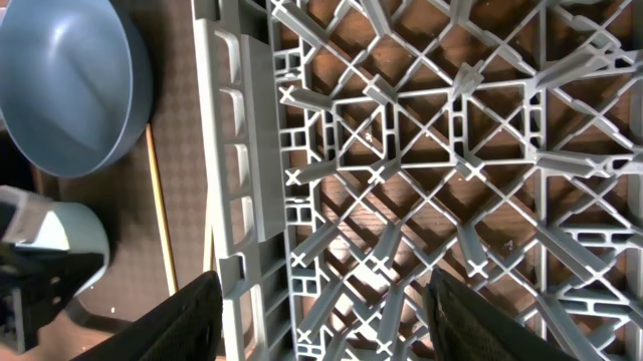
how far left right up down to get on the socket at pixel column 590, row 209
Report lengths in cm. can't see any socket
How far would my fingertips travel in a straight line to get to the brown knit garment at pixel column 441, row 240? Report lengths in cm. no brown knit garment visible
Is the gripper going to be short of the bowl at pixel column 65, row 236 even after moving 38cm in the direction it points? no
